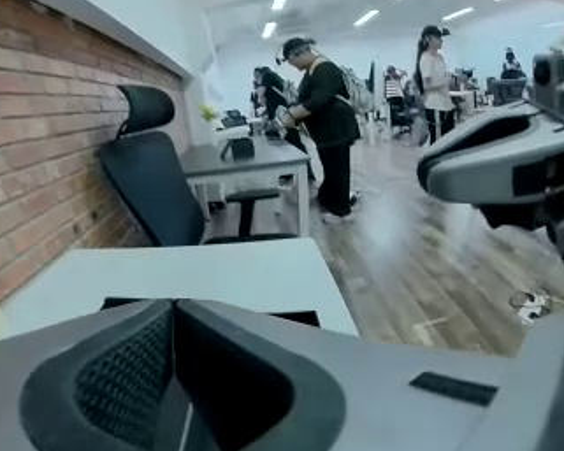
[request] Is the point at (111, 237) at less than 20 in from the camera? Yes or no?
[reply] No
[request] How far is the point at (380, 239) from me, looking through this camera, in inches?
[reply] Roughly 87.5 in
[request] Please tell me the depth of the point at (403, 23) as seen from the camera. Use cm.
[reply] Roughly 381.4 cm
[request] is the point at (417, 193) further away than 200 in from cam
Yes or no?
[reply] No
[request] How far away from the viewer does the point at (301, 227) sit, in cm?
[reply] Roughly 157.5 cm
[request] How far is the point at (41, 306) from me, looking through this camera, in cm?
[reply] Roughly 36.7 cm
